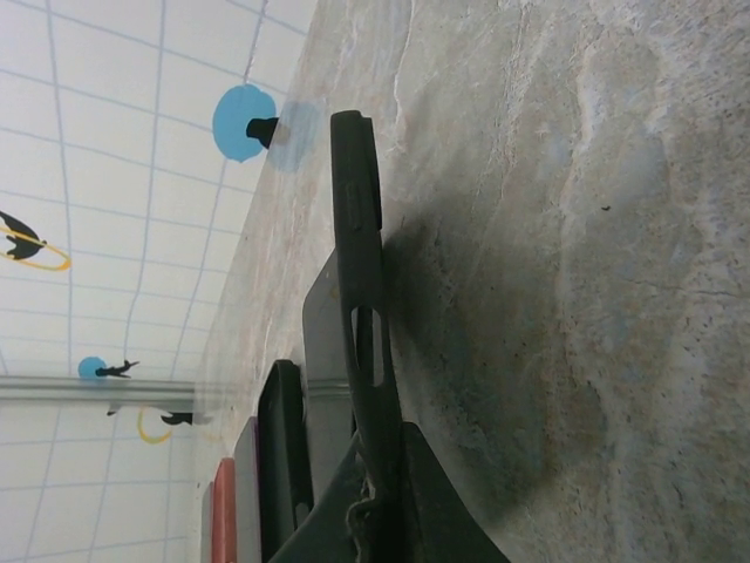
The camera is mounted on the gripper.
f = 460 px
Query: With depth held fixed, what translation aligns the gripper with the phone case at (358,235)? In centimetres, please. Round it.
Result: 1 cm to the left; 4 cm up.
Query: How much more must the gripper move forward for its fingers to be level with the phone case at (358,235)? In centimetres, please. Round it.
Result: About 3 cm.
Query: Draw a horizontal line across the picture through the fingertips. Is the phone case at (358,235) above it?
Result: Yes.
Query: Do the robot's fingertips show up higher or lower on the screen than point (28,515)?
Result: Higher.
